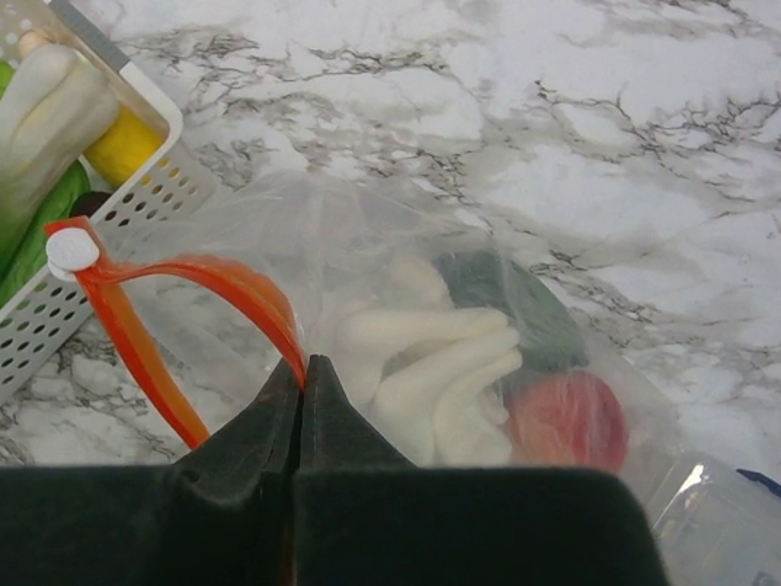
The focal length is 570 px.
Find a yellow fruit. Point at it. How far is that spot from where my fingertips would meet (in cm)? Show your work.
Where the fingertips would meet: at (307, 369), depth ≈ 14.9 cm
Yellow fruit: at (118, 153), depth ≈ 37.4 cm
Ahead = object depth - fingertip depth = 37.4 - 14.9 = 22.5 cm
Right of the fingertips ≈ -13.4 cm
Down from the fingertips ≈ -11.2 cm
Distance = √(ahead² + right² + down²) = √(22.5² + (-13.4)² + (-11.2)²) = 28.5 cm
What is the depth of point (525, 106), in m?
0.385
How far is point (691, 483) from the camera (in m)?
0.289
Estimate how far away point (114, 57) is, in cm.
34.8
